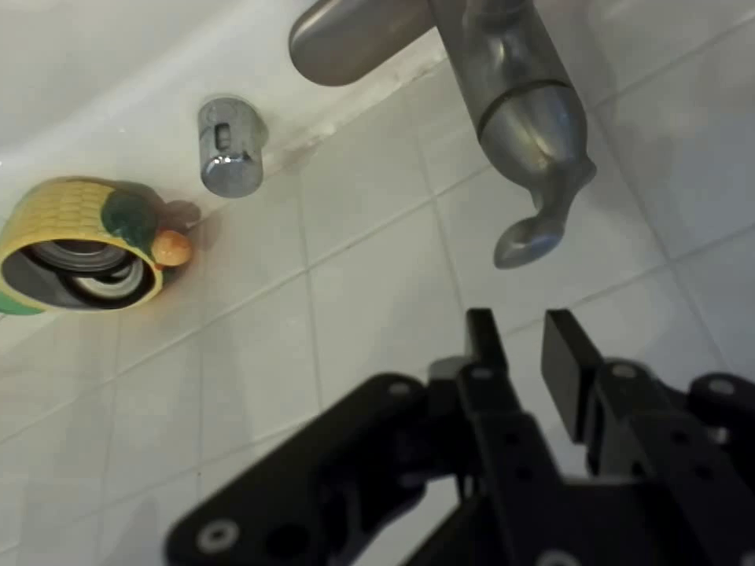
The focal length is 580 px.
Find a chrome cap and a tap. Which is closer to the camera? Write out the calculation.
Chrome cap: at (231, 149), depth: about 40.0 cm
Tap: at (508, 86), depth: about 26.8 cm
Comparison: 26.8 < 40.0
Closer to the camera: tap
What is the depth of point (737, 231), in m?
0.272
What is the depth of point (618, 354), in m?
0.283
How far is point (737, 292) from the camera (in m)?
0.263
